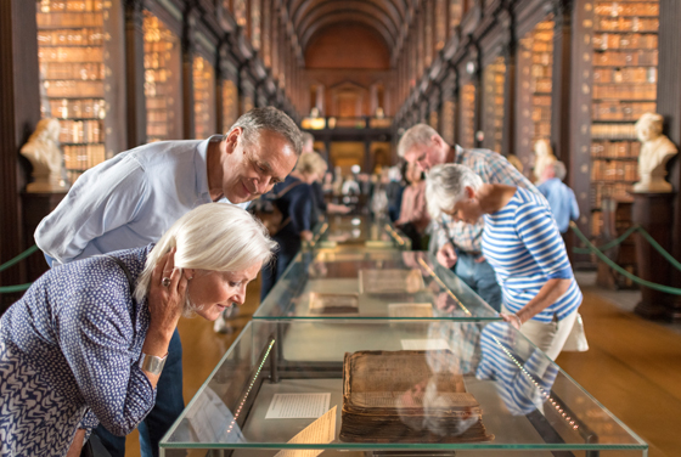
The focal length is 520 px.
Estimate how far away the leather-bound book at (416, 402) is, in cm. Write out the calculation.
Edge pixels: (339, 436), (493, 436)
Real size: about 35.6 cm
Size in the image = 493 - 339 = 154 px
Depth = focal length * real size / size in the image = 520 * 35.6 / 154 = 120.2 cm
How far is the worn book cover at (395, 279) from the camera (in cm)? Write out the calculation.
Edge pixels: (358, 281), (423, 281)
Real size: about 36.3 cm
Size in the image = 423 - 358 = 65 px
Depth = focal length * real size / size in the image = 520 * 36.3 / 65 = 290.4 cm
